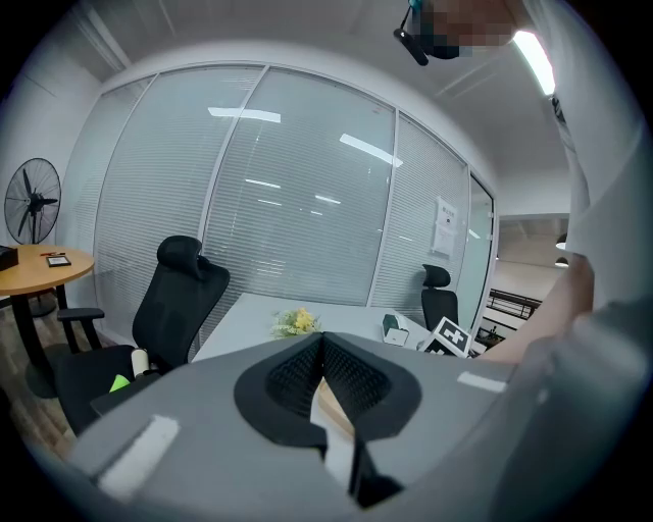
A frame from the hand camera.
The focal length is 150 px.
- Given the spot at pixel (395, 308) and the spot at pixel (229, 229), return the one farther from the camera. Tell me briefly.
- The farther one is the spot at pixel (395, 308).
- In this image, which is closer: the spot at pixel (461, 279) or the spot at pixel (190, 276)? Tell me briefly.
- It's the spot at pixel (190, 276).
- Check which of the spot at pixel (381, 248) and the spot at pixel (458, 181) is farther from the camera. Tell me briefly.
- I think the spot at pixel (458, 181).
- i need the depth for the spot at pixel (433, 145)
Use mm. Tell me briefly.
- 1103 mm.
